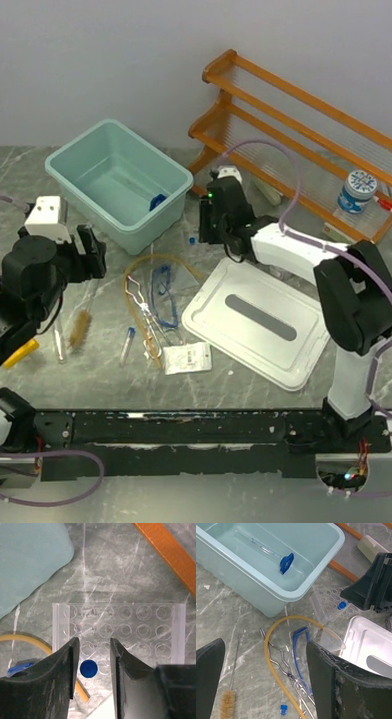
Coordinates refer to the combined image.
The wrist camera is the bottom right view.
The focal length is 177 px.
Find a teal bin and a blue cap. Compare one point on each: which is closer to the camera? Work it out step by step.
Teal bin: pixel (234, 561), depth: about 27.0 cm
Blue cap: pixel (286, 562), depth: about 42.7 cm
Compare the depths: 27.0 < 42.7
Answer: teal bin
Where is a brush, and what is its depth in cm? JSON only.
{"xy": [227, 704], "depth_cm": 30.7}
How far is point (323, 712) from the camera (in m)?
0.101
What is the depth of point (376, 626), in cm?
44.1
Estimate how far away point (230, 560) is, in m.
0.273
